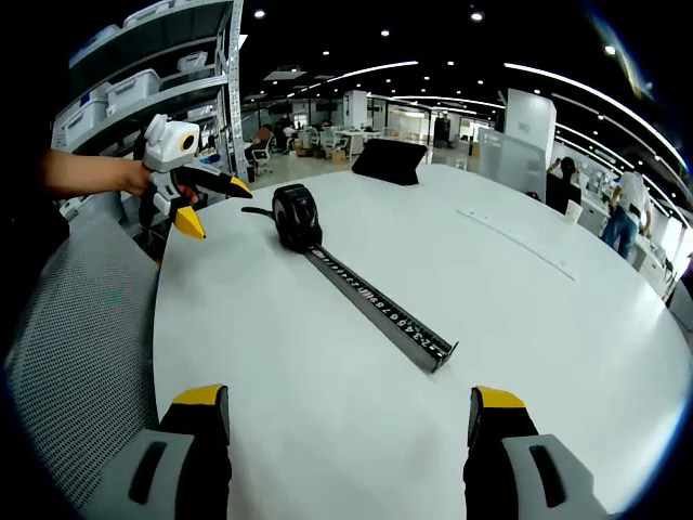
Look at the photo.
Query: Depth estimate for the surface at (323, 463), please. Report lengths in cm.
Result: About 11.8 cm from the camera.
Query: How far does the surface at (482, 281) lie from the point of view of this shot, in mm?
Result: It's roughly 275 mm from the lens.
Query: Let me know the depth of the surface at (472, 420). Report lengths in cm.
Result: That's 7.9 cm.
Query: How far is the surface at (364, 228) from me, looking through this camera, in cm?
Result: 40.4 cm from the camera.
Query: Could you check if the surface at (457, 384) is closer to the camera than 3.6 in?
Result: No
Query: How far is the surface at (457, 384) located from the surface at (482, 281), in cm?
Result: I'd say 16.5 cm.
